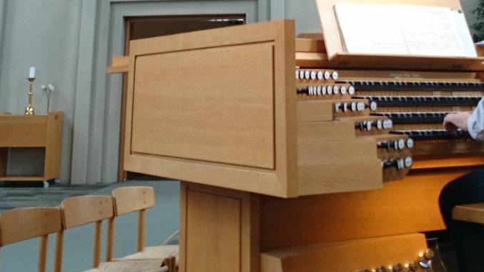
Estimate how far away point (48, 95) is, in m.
6.387
